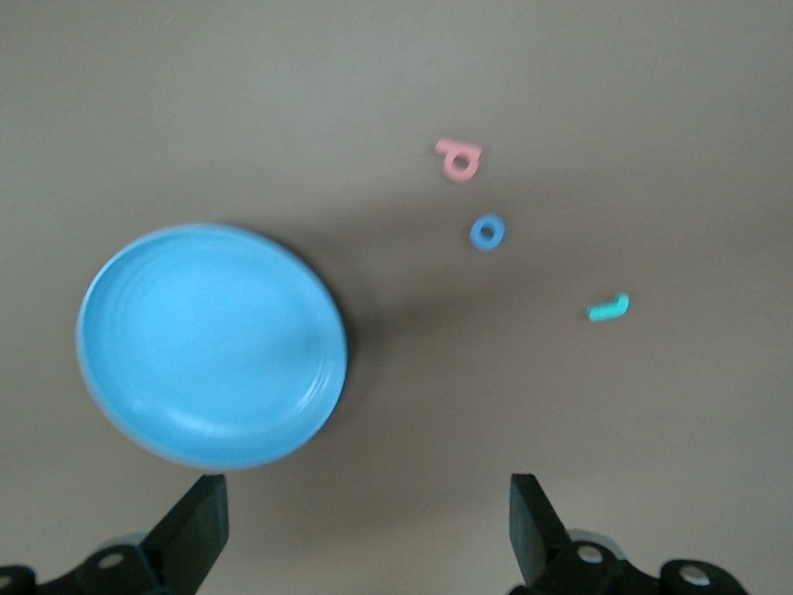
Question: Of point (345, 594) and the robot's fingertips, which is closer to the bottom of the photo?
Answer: Point (345, 594).

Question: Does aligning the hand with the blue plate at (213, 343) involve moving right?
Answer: No.

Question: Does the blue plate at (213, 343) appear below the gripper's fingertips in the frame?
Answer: No.

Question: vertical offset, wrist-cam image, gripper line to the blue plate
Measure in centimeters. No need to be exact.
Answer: Up by 1cm.

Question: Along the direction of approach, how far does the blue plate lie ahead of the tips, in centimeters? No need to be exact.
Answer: 21cm.

